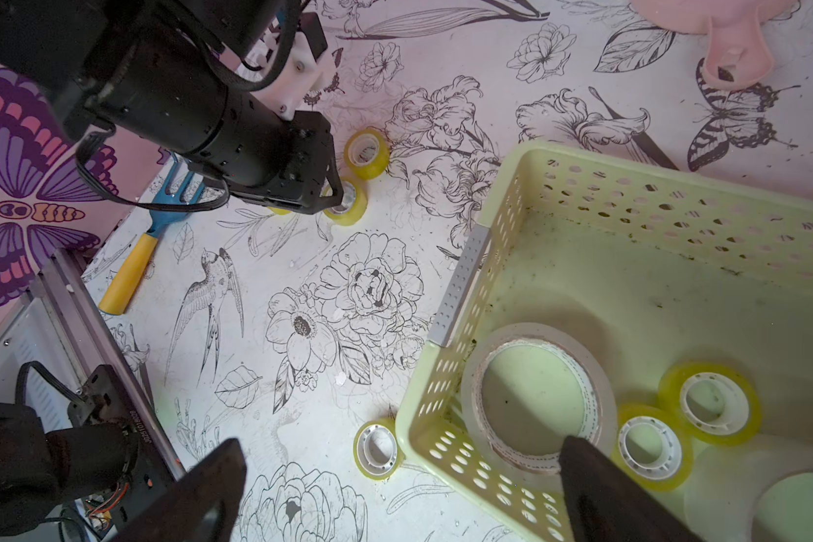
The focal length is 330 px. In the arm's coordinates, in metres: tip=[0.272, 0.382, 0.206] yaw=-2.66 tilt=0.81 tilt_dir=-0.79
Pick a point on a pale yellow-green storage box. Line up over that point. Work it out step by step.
Pale yellow-green storage box: at (455, 440)
Spot straight below the gripper: (467, 415)
Gap right in the image ≈ -0.012 m
Gap up in the image ≈ -0.019 m
Image right, in the arm's axes = (cos(yaw), sin(yaw)) = (cos(-2.66), sin(-2.66)) = (-0.886, -0.463)
Image up, in the arm's axes = (-sin(yaw), cos(yaw)) = (0.463, -0.886)
Move = gap right × image right + gap up × image up = -0.012 × (-0.886, -0.463) + (-0.019) × (0.463, -0.886) = (0.002, 0.022) m
Goal = tip + move = (0.272, 0.382) + (0.002, 0.022) = (0.274, 0.404) m
Length of the move = √(0.002² + 0.022²) = 0.022 m
Lined up to begin with (within 0.02 m)? 0.022 ≥ 0.02, so no
